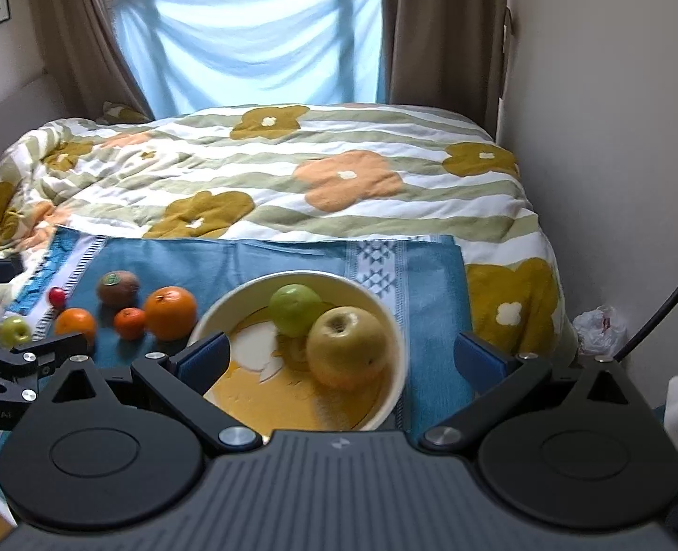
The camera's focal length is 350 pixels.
the green fruit at [295, 309] depth (from camera)	328 mm.
the small tangerine at [130, 323] distance from lens	344 mm.
farther of the small red fruit at [56, 295] and the flowered quilt at [287, 183]	The flowered quilt.
the yellow apple at [348, 347] depth (from camera)	281 mm.
d_depth(the wall at [617, 150], the kiwi at [117, 286])	218 mm.
